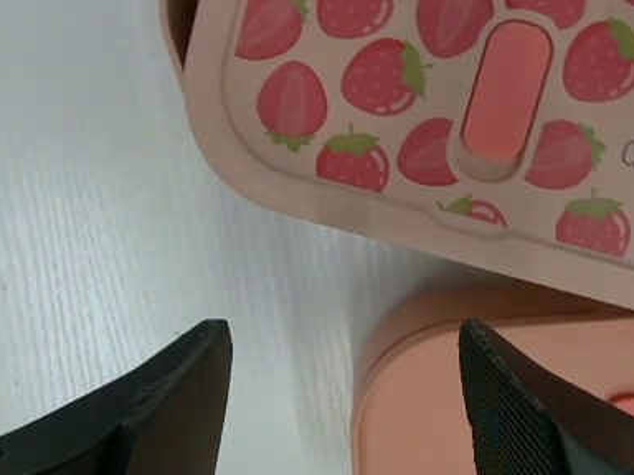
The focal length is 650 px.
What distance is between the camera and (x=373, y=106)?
18.8cm

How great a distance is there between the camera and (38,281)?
25.8 cm

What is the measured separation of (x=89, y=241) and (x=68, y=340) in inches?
1.69

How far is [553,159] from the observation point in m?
0.19

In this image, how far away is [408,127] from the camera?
188mm

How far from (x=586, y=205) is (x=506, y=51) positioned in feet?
0.17

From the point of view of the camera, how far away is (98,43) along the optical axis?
0.24 metres

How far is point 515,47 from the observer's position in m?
0.18

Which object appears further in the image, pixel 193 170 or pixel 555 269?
pixel 193 170

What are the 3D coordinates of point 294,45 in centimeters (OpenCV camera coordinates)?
(-0.6, -5.6, 18.8)

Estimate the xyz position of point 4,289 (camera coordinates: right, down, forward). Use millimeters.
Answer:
(-125, 21, 260)

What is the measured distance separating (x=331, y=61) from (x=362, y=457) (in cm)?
12.5

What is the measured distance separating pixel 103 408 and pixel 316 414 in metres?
0.18

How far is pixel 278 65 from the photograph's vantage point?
189 mm

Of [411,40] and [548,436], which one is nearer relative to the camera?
[548,436]

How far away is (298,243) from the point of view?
9.88 inches

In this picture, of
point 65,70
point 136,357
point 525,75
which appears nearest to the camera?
point 525,75

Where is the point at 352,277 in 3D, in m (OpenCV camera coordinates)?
(0.014, 0.016, 0.253)

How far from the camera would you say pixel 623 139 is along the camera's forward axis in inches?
7.24

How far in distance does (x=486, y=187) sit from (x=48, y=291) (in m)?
0.18

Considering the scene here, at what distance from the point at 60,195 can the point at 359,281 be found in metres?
0.12

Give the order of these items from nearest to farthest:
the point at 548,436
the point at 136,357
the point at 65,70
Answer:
1. the point at 548,436
2. the point at 65,70
3. the point at 136,357

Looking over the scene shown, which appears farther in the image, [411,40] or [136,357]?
[136,357]
